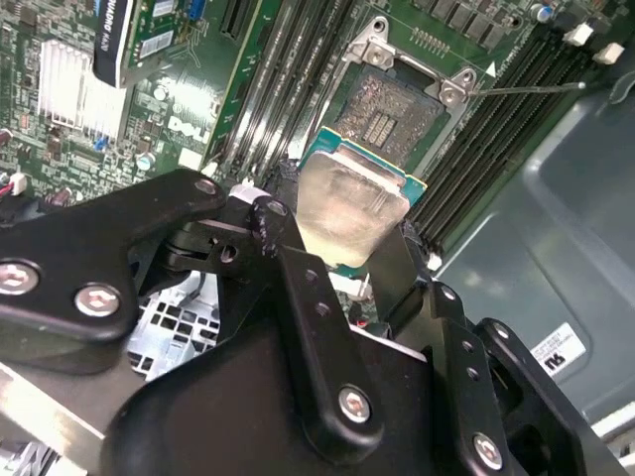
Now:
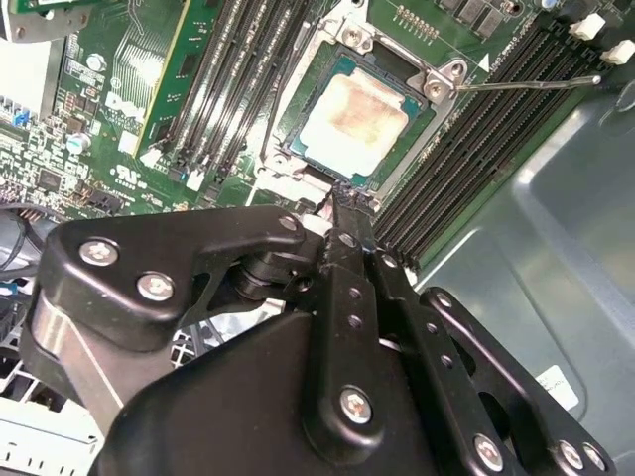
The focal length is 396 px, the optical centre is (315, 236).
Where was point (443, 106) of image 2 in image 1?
[457, 109]
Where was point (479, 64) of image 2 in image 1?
[487, 71]
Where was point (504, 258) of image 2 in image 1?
[518, 237]
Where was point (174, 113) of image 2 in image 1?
[228, 131]
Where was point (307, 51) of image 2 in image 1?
[337, 71]
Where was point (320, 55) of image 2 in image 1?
[349, 73]
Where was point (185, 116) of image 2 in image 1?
[235, 132]
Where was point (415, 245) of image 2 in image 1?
[438, 232]
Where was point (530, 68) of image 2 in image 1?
[532, 71]
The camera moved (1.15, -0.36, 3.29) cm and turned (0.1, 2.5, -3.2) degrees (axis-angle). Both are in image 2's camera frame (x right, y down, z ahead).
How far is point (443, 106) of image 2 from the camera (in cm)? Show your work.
Match in image 1: (457, 109)
Lens distortion: small
With the camera's turn undone = (457, 109) rotated by (-0.1, -2.5, 3.2) degrees = (444, 119)
Shift in y = 119 - 106 = 13 px
Pixels from centre = 119 - 236 = -117 px
Depth = (focal length · move down - pixels from centre · move ahead) / shift = (396 · (-0.36) - (-117) · 3.29) / 13 = (-142.56 - (-384.93)) / 13 = 242.37 / 13 = 18.6 cm
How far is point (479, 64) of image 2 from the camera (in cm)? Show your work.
Match in image 1: (487, 71)
Lens distortion: small
With the camera's turn undone = (487, 71) rotated by (-0.1, -2.5, 3.2) degrees = (475, 84)
Shift in y = 84 - 64 = 20 px
Pixels from centre = 84 - 236 = -152 px
Depth = (focal length · move down - pixels from centre · move ahead) / shift = (396 · (-0.36) - (-152) · 3.29) / 20 = (-142.56 - (-500.08)) / 20 = 357.52 / 20 = 17.9 cm
